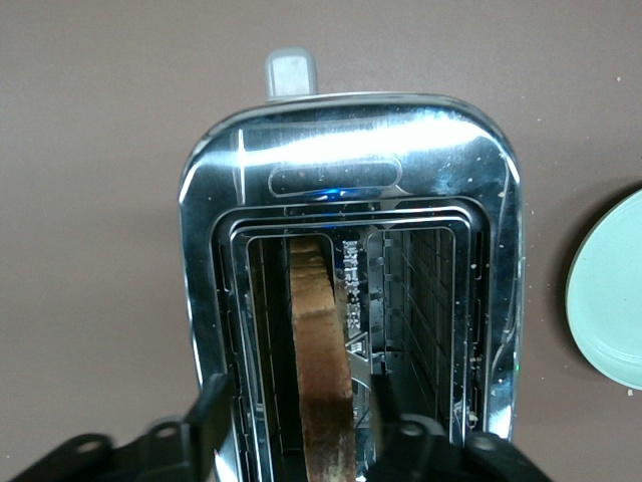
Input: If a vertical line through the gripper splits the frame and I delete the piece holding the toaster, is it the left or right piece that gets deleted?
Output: right
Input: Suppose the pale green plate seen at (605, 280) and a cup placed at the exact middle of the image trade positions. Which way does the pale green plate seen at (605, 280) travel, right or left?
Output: left
